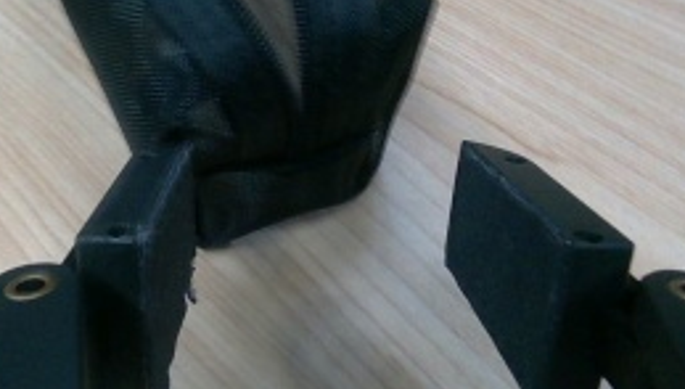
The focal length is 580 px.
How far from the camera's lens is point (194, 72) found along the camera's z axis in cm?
10.7

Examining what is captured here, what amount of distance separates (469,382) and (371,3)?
0.282 ft

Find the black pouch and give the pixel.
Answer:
[236,3]

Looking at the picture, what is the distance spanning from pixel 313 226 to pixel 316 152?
0.03 meters

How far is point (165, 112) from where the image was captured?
0.305 ft

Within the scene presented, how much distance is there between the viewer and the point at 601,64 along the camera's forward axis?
7.29 inches

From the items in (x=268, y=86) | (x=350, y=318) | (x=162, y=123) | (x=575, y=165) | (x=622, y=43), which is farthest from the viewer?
(x=622, y=43)

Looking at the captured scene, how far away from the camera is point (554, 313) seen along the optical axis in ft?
0.26

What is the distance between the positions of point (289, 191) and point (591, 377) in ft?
0.25

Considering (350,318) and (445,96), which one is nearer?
(350,318)

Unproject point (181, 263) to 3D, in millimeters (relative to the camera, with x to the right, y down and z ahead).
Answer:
(-25, 11, 87)

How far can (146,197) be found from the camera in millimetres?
78

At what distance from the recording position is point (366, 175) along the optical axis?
0.15 meters

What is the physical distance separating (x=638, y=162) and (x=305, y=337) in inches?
4.07

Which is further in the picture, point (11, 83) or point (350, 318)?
point (11, 83)

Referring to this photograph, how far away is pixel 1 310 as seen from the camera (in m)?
0.06

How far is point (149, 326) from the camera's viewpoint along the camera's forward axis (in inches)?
2.83

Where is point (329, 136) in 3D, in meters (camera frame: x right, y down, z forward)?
(-0.003, -0.013, 0.132)
